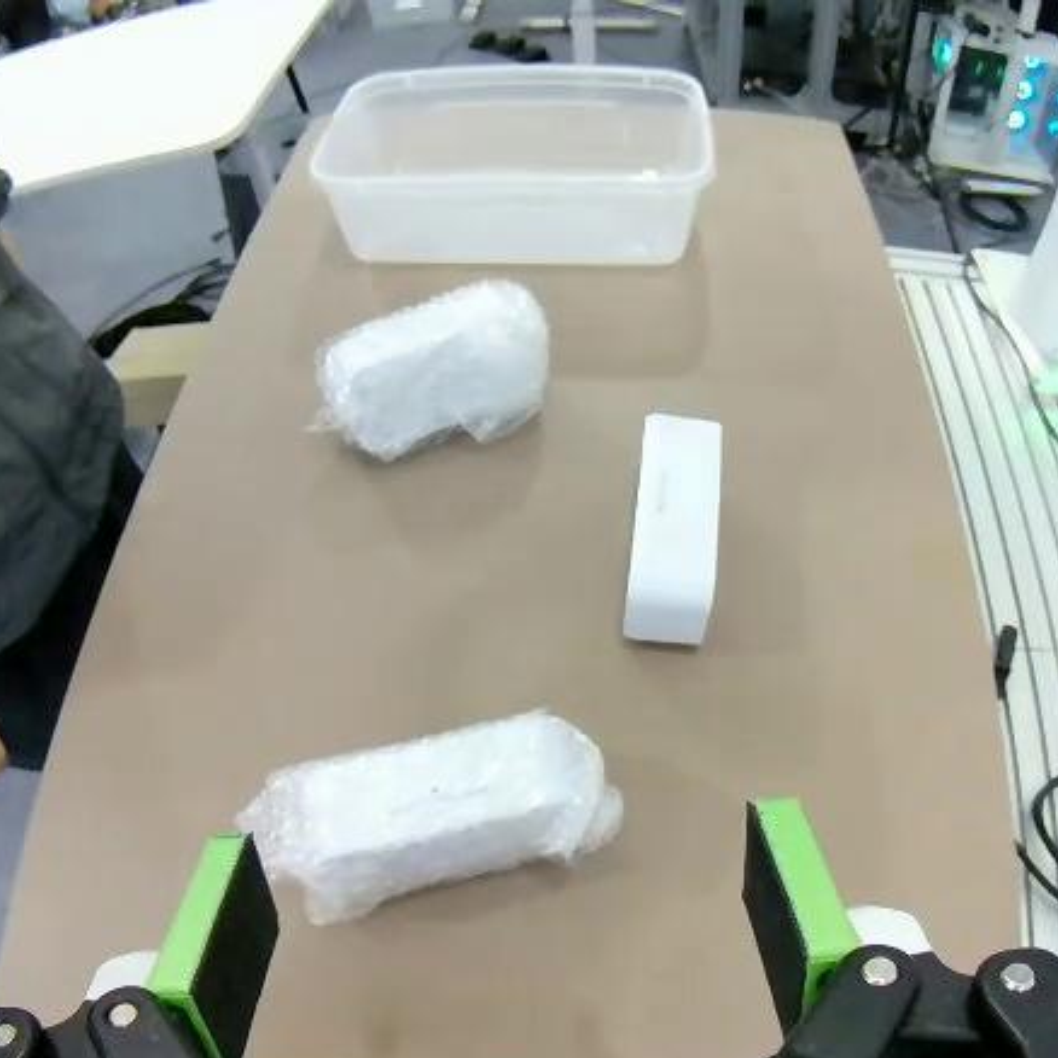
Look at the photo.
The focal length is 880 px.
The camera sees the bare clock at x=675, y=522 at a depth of 48 cm.
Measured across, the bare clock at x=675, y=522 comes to 5 cm.
